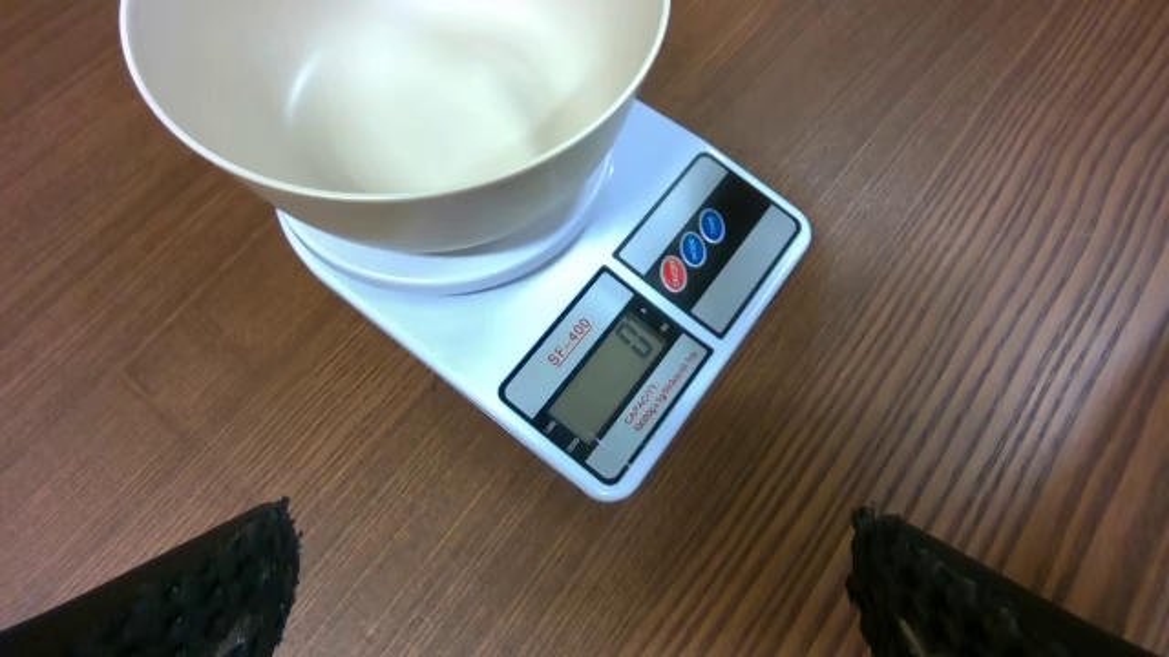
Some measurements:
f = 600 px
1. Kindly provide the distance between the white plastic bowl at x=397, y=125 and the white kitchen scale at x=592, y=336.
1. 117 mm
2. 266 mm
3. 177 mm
1
